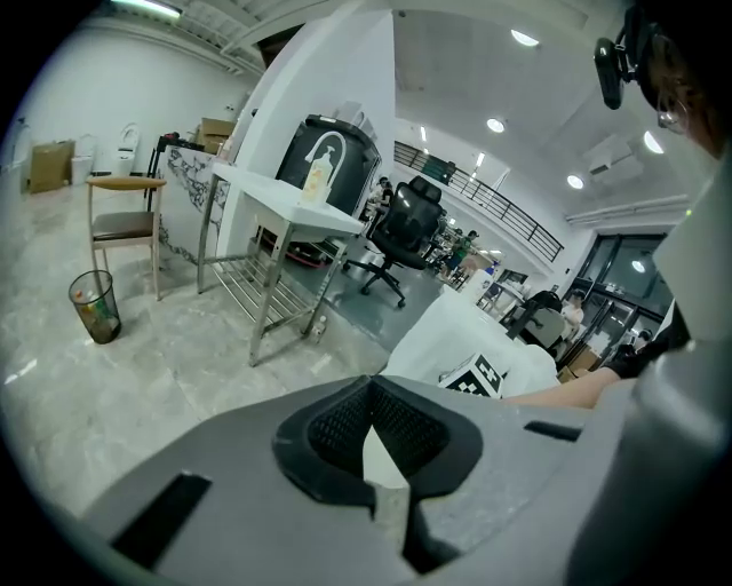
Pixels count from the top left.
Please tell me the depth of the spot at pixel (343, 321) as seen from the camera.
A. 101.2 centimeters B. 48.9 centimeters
A.
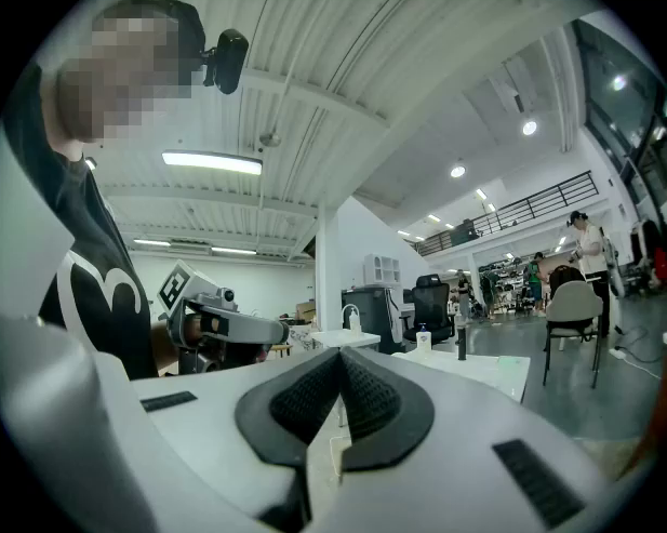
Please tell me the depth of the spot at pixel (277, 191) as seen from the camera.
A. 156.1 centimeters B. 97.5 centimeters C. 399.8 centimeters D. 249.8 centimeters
D.
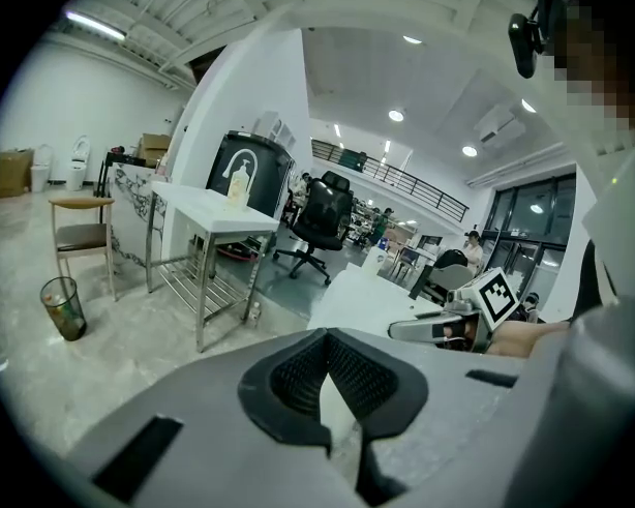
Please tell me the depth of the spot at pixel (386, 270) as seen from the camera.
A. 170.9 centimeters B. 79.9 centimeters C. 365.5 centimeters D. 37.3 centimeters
C.
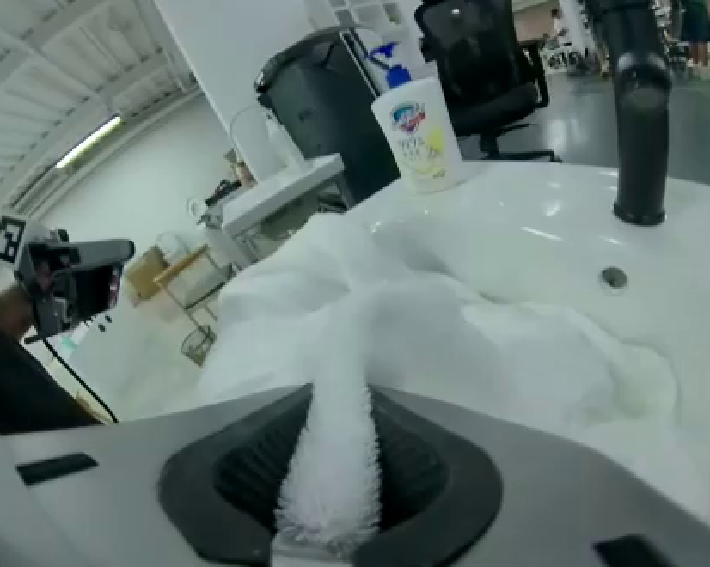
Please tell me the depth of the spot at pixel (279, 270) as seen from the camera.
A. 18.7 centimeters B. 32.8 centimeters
B.
